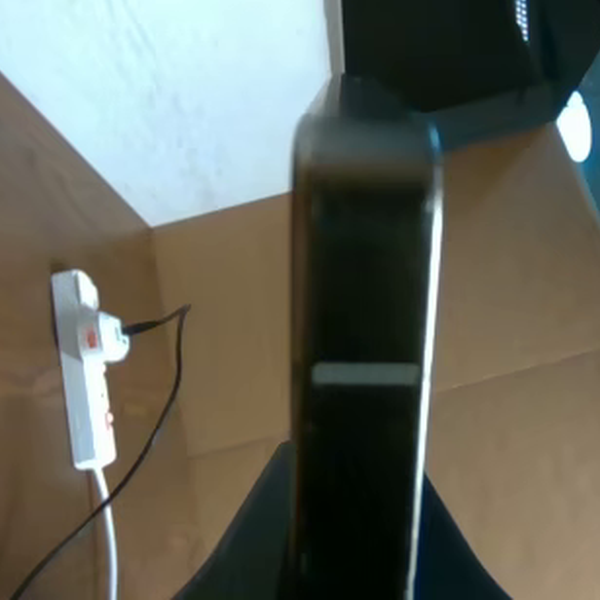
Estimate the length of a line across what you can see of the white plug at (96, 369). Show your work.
Actual size ~ 20.2 cm
Endpoints: (84, 272), (109, 462)
Size in pixels = sqrt((109 - 84)**2 + (462 - 272)**2) = 192 px
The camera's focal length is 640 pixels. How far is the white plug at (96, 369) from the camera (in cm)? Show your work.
Depth = focal length * actual size / size in pixels = 640 * 20.2 / 192 = 67.3 cm
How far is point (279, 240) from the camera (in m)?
1.148
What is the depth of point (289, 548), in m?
0.065
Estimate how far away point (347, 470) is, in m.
0.061
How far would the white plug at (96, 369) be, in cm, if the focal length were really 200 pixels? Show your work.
Depth = focal length * actual size / size in pixels = 200 * 20.2 / 192 = 21.0 cm
